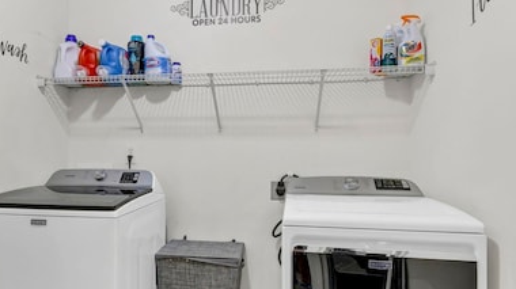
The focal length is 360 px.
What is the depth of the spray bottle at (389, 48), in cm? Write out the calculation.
Edge pixels: (390, 26), (390, 70)
Physical size: about 24.9 cm
Size in the image = 70 - 26 = 44 px
Distance from the camera = focal length * physical size / size in the image = 360 * 24.9 / 44 = 203.7 cm
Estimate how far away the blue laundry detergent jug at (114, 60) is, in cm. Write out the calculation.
Edge pixels: (112, 42), (112, 84)
Physical size: about 26.2 cm
Size in the image = 84 - 42 = 42 px
Distance from the camera = focal length * physical size / size in the image = 360 * 26.2 / 42 = 224.6 cm
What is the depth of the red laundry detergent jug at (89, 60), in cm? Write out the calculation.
Edge pixels: (90, 44), (89, 85)
Physical size: about 26.5 cm
Size in the image = sqrt((90 - 89)^2 + (85 - 44)^2) = 41 px
Distance from the camera = focal length * physical size / size in the image = 360 * 26.5 / 41 = 232.7 cm
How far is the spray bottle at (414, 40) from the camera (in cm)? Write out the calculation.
Edge pixels: (411, 14), (411, 66)
Physical size: about 28.1 cm
Size in the image = 66 - 14 = 52 px
Distance from the camera = focal length * physical size / size in the image = 360 * 28.1 / 52 = 194.5 cm
